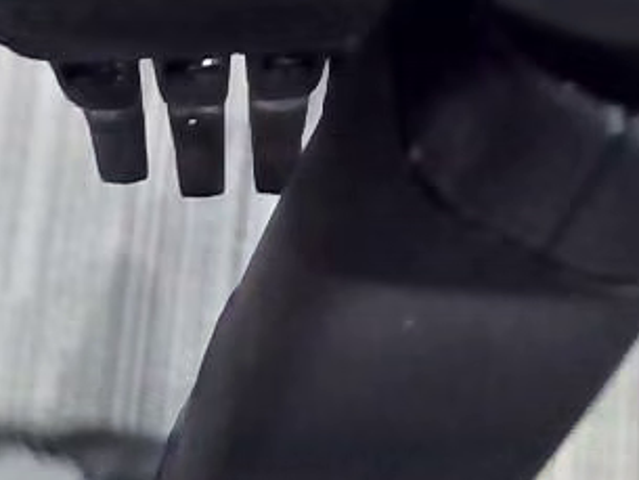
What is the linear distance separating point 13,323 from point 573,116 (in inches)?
23.83

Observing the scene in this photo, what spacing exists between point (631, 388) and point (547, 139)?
708 millimetres

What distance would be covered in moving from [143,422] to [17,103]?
1.109 ft

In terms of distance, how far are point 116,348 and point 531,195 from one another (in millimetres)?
562

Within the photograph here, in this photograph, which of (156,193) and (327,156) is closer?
(327,156)

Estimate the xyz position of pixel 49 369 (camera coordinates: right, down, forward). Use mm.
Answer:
(-261, 125, 612)

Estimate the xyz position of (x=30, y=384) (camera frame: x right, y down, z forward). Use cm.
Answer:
(-27.7, 13.8, 60.9)

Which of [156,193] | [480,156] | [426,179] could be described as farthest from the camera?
[156,193]

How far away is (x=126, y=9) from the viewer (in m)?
0.07

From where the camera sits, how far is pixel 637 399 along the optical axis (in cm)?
74.4

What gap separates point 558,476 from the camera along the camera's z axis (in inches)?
28.45

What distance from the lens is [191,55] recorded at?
0.259 ft

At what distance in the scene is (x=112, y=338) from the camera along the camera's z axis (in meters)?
0.62

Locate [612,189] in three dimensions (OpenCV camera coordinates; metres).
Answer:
(0.054, -0.010, 0.123)

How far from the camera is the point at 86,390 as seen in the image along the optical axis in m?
0.62

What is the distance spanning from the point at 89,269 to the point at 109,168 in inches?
19.42

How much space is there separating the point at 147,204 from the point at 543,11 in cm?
59.7

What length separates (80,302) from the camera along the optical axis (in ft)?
2.02

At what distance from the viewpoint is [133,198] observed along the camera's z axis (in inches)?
24.67

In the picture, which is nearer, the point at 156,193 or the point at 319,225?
the point at 319,225

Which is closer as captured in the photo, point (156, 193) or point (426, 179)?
point (426, 179)

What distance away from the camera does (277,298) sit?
16.0 cm

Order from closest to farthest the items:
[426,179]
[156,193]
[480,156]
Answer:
[426,179] < [480,156] < [156,193]
